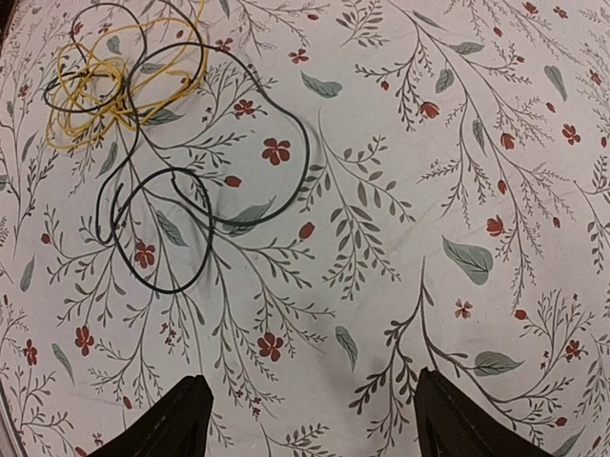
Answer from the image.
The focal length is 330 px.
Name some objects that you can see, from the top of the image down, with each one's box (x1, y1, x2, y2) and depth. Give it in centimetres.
- black cable: [43, 0, 311, 294], 17.7 cm
- yellow cable: [46, 17, 209, 150], 20.1 cm

